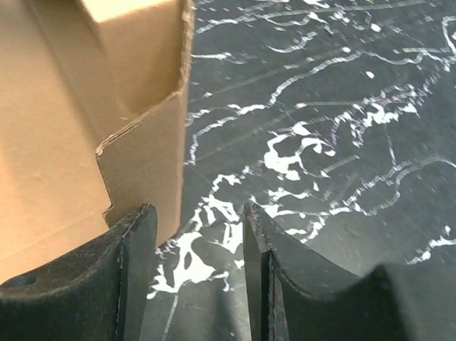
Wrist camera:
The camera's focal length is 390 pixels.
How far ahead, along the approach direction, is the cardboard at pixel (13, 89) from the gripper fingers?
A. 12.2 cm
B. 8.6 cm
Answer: A.
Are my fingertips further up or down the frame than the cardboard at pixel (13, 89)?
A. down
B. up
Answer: A.
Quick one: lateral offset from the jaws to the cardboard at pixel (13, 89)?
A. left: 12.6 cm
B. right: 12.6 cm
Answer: A.
